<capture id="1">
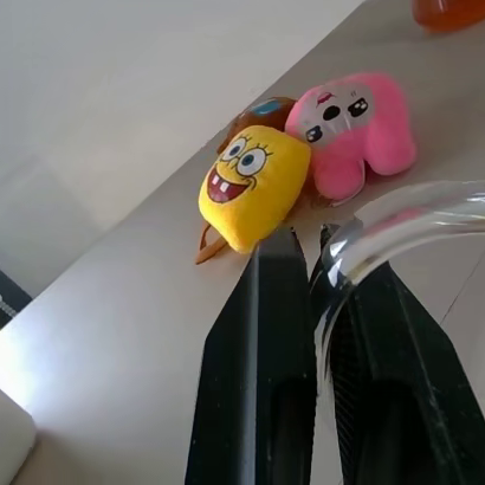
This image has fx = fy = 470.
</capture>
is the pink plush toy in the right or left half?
Right.
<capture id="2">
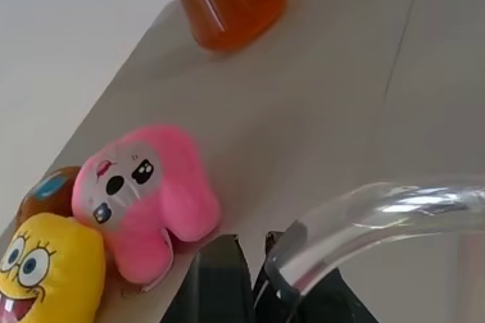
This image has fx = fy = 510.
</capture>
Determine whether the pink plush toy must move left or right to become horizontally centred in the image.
Right.
